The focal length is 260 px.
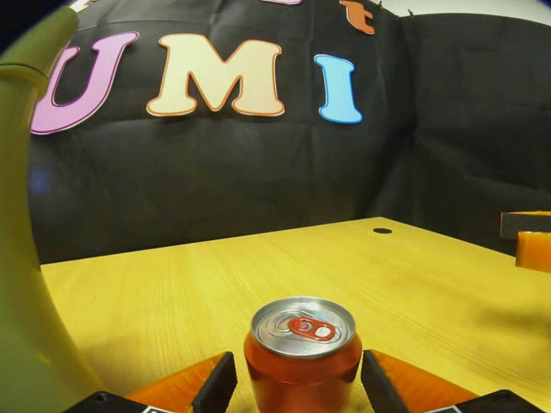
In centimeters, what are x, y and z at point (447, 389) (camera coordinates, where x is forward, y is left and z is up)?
(6.5, -7.3, -8.7)

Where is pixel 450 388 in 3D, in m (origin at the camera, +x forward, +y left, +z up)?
(0.065, -0.075, -0.087)

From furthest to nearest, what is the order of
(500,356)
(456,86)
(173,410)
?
(456,86), (500,356), (173,410)

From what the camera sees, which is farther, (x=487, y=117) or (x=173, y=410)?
(x=487, y=117)

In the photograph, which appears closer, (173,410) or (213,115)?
(173,410)

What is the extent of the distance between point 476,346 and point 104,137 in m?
0.79

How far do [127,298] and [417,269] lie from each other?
0.55 metres

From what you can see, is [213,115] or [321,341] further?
[213,115]

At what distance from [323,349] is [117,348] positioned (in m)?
0.28

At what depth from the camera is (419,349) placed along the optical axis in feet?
0.74

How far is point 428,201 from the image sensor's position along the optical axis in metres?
0.86

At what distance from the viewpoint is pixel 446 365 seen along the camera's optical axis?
18.6cm

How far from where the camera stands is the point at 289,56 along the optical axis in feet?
2.09

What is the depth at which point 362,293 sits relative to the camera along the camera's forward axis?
1.240 ft

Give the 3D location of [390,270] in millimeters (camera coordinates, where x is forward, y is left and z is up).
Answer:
(459, -228, -140)

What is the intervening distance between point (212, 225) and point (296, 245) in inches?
8.54

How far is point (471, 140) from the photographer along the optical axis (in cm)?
69.7

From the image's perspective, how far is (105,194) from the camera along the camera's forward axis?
49.3cm

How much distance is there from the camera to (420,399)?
0.06m

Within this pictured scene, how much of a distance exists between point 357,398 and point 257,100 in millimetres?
697

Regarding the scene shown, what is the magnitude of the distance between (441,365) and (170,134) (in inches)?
26.61

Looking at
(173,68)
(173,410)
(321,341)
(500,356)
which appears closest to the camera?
(173,410)

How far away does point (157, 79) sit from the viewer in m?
0.49
